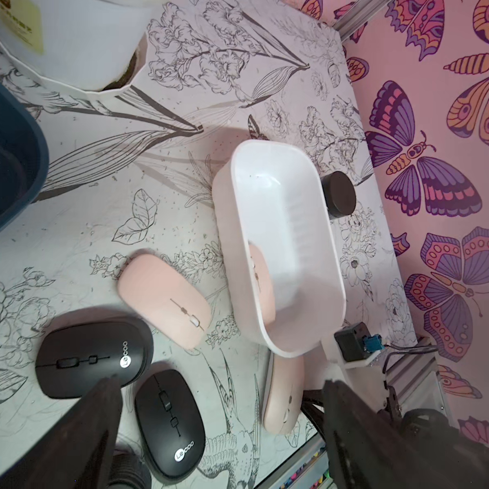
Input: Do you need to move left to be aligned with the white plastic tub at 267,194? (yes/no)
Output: no
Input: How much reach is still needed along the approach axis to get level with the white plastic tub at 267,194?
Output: ~345mm
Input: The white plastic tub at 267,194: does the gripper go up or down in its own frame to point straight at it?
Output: down
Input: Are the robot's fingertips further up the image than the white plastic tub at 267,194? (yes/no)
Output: no
